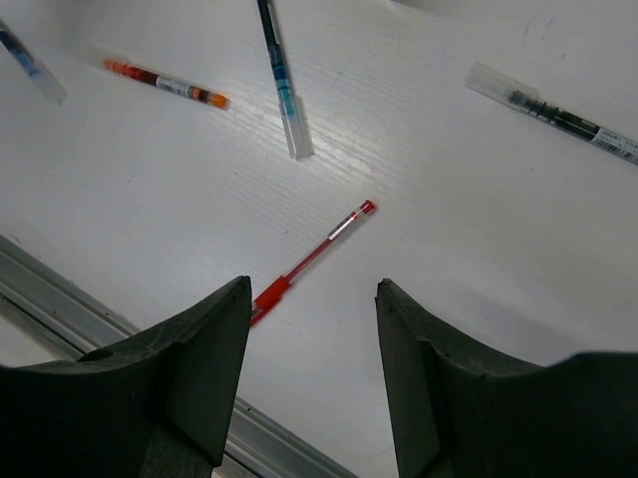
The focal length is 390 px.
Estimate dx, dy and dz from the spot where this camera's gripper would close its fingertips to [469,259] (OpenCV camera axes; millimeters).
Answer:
(99, -4, 108)

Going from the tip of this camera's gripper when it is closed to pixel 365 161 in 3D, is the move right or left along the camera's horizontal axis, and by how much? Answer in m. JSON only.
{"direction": "right", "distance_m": 0.032}

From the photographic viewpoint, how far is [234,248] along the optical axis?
0.991 feet

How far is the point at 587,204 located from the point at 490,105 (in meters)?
0.085

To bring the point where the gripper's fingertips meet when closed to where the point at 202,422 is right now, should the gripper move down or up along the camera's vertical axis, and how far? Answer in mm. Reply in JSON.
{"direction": "down", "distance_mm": 26}

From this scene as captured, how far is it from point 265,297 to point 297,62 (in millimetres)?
172

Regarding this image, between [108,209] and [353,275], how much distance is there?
8.61 inches

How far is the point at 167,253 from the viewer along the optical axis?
1.045 feet

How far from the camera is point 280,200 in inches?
11.40

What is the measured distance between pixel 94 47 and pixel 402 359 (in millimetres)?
366

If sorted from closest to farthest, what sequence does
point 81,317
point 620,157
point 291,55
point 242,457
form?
1. point 620,157
2. point 291,55
3. point 242,457
4. point 81,317

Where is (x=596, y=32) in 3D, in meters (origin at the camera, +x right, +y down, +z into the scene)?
(0.160, -0.121, 0.230)

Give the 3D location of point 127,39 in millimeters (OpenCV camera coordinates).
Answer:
(-164, -161, 316)

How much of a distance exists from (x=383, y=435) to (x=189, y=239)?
0.209m

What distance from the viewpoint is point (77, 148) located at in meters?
0.336

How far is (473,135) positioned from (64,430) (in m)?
0.255

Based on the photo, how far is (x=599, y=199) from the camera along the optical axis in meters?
0.235

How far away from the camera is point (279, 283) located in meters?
0.287

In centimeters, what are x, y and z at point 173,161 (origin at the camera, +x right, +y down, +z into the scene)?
(-12.3, -5.9, 31.2)

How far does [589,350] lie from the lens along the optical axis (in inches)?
9.50

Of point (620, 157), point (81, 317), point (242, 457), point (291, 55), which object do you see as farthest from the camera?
point (81, 317)

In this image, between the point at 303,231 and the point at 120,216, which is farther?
the point at 120,216

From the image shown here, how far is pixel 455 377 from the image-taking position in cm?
5.8

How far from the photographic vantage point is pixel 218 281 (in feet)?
1.009

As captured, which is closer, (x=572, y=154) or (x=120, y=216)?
(x=572, y=154)

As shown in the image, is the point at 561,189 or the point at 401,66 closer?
the point at 561,189

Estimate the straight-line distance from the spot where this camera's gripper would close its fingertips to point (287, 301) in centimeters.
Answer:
14.9
